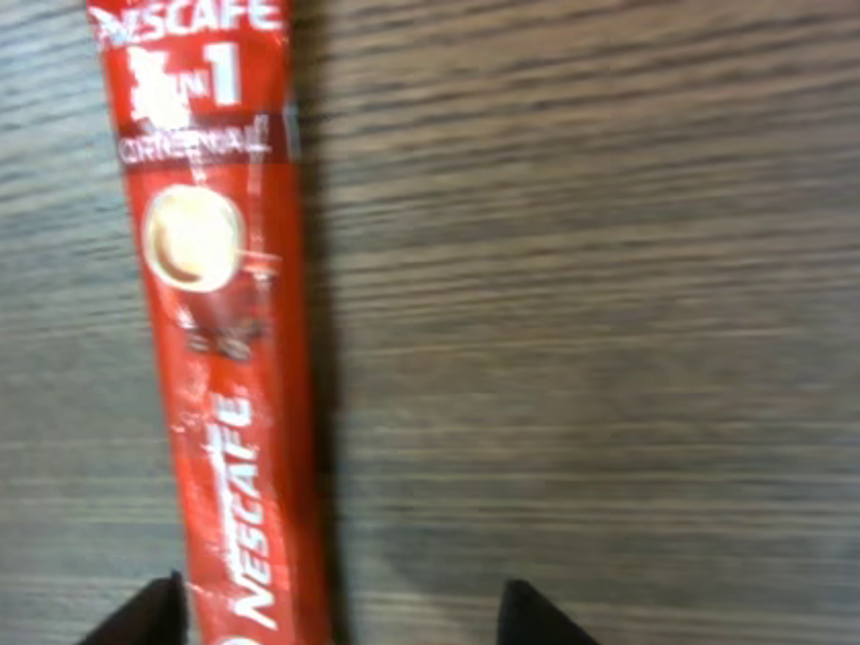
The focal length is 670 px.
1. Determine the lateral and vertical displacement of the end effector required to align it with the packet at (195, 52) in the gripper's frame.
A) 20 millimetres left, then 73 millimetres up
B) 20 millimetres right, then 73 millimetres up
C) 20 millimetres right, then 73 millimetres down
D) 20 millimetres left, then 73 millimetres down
A
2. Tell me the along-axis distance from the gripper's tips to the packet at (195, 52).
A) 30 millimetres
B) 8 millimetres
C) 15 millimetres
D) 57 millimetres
A
